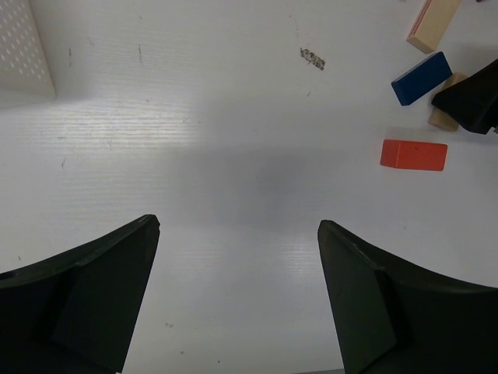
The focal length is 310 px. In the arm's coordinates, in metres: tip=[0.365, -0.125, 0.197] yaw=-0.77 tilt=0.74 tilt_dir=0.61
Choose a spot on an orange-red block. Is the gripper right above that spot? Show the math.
Orange-red block: at (400, 153)
Going straight down, the gripper lands at: (215, 178)
Gap right in the picture ≈ 0.195 m
Gap up in the picture ≈ 0.029 m
Picture right, in the arm's axes = (cos(yaw), sin(yaw)) = (cos(-0.77), sin(-0.77)) = (0.718, -0.696)
Picture up, in the arm's axes = (-sin(yaw), cos(yaw)) = (0.696, 0.718)
Move = gap right * picture right + gap up * picture up = 0.195 * (0.718, -0.696) + 0.029 * (0.696, 0.718) = (0.160, -0.115) m
Goal = tip + move = (0.365, -0.125) + (0.160, -0.115) = (0.525, -0.240) m
Distance to move = sqrt(0.160^2 + (-0.115)^2) = 0.197 m
Lined up (within 0.02 m)? 0.197 >= 0.02, so no
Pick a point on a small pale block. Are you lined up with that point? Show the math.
Small pale block: at (436, 15)
Going straight down, the gripper lands at: (215, 178)
Gap right in the picture ≈ 0.231 m
Gap up in the picture ≈ 0.173 m
Picture right, in the arm's axes = (cos(yaw), sin(yaw)) = (cos(-0.77), sin(-0.77)) = (0.718, -0.696)
Picture up, in the arm's axes = (-sin(yaw), cos(yaw)) = (0.696, 0.718)
Move = gap right * picture right + gap up * picture up = 0.231 * (0.718, -0.696) + 0.173 * (0.696, 0.718) = (0.286, -0.037) m
Goal = tip + move = (0.365, -0.125) + (0.286, -0.037) = (0.651, -0.162) m
Distance to move = sqrt(0.286^2 + (-0.037)^2) = 0.288 m
Lined up (within 0.02 m)? 0.288 >= 0.02, so no
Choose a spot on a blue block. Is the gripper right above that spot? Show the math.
Blue block: at (433, 70)
Going straight down, the gripper lands at: (215, 178)
Gap right in the picture ≈ 0.235 m
Gap up in the picture ≈ 0.118 m
Picture right, in the arm's axes = (cos(yaw), sin(yaw)) = (cos(-0.77), sin(-0.77)) = (0.718, -0.696)
Picture up, in the arm's axes = (-sin(yaw), cos(yaw)) = (0.696, 0.718)
Move = gap right * picture right + gap up * picture up = 0.235 * (0.718, -0.696) + 0.118 * (0.696, 0.718) = (0.251, -0.079) m
Goal = tip + move = (0.365, -0.125) + (0.251, -0.079) = (0.616, -0.204) m
Distance to move = sqrt(0.251^2 + (-0.079)^2) = 0.263 m
Lined up (within 0.02 m)? 0.263 >= 0.02, so no
